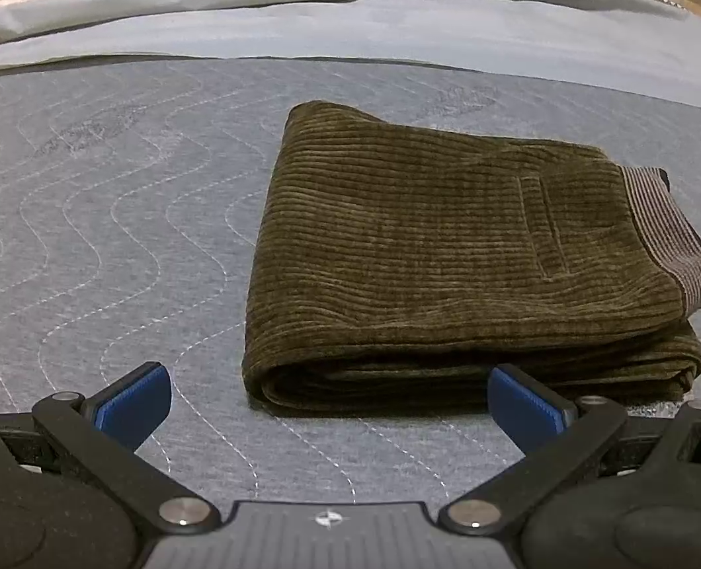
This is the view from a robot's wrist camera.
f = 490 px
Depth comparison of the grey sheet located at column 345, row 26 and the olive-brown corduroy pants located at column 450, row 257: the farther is the grey sheet.
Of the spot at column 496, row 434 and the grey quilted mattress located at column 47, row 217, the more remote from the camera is the grey quilted mattress located at column 47, row 217.
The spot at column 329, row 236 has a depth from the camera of 318mm.
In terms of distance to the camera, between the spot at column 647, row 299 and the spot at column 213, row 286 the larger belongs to the spot at column 213, row 286.
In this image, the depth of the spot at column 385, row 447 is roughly 272mm.
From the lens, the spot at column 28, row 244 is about 359mm away.
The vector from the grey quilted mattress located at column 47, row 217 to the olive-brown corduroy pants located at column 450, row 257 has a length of 347mm.
